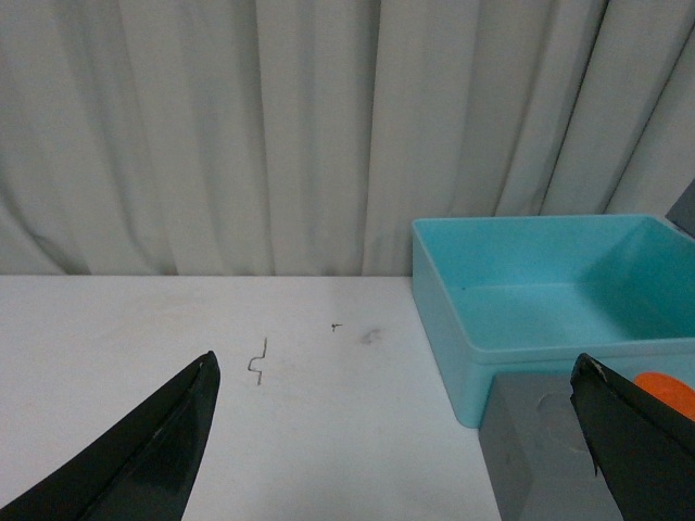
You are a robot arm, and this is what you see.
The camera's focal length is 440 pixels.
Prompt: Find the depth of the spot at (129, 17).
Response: 0.406 m.

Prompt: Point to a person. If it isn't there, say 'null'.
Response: null

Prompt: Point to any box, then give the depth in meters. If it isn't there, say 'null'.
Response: (522, 289), 0.581 m

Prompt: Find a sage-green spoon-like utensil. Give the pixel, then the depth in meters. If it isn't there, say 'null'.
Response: null

